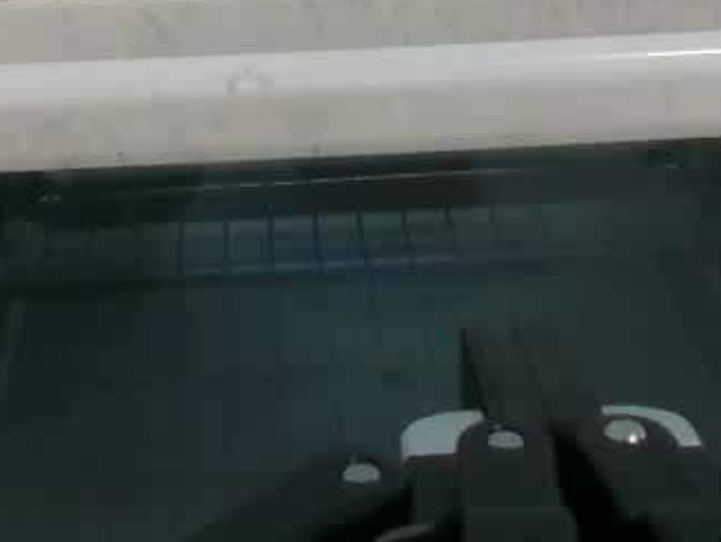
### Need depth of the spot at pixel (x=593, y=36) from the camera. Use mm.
359 mm

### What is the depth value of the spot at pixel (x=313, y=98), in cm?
31.2 cm

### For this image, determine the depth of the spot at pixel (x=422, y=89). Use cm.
31.4 cm

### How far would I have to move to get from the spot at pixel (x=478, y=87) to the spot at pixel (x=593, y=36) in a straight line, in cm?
5.9 cm

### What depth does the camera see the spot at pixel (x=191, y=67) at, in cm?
31.1 cm

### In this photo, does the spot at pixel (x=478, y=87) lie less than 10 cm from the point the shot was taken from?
No

